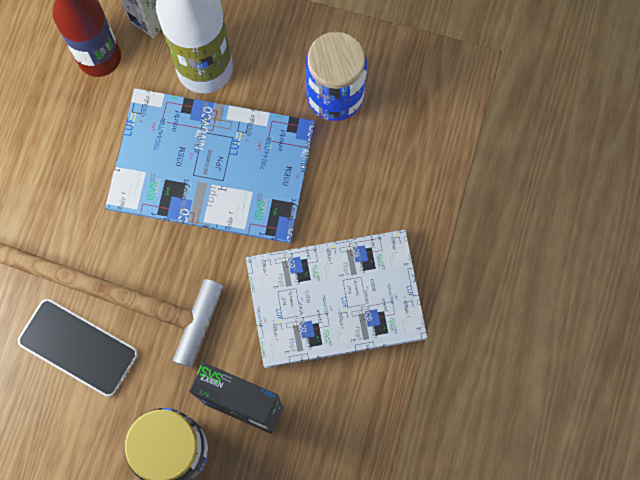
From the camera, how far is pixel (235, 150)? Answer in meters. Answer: 1.43 m
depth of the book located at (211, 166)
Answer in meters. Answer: 1.43 m
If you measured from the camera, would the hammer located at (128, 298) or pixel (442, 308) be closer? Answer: the hammer located at (128, 298)
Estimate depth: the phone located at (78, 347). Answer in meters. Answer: 1.37 m
